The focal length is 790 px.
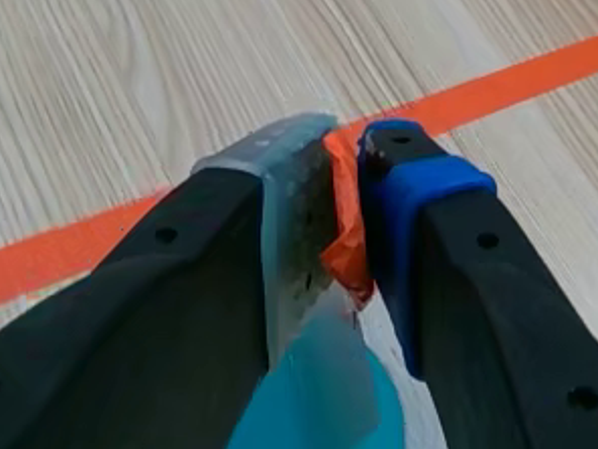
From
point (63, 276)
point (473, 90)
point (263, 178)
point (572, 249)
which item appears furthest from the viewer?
point (473, 90)

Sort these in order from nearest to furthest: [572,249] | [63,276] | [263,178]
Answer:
[263,178] → [63,276] → [572,249]

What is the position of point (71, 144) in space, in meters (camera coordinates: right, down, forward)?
(-0.088, -0.032, 0.325)

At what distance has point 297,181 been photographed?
11.3cm

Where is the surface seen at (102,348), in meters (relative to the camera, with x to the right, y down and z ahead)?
(-0.017, 0.011, 0.074)

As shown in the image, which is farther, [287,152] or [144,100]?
[144,100]

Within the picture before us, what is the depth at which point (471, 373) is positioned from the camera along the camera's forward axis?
0.08 metres

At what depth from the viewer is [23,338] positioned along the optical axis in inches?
2.95

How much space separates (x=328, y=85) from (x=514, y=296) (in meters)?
0.28

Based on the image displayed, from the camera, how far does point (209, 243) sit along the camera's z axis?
0.298ft

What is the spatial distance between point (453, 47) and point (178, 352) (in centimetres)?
31.6

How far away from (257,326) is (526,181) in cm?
26.4

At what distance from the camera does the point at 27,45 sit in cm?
34.1

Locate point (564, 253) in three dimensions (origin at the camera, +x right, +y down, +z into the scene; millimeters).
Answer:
(115, 13, 335)

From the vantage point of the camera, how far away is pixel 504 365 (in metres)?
0.07

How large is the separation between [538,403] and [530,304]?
0.01 metres

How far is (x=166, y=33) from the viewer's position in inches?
13.93

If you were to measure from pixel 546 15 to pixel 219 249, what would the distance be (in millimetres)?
350

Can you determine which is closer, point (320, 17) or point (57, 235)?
point (57, 235)

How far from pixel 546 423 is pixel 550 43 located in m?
0.36

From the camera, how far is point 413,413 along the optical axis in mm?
265

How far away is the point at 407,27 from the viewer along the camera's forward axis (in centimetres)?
37.6

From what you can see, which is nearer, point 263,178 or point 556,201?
point 263,178
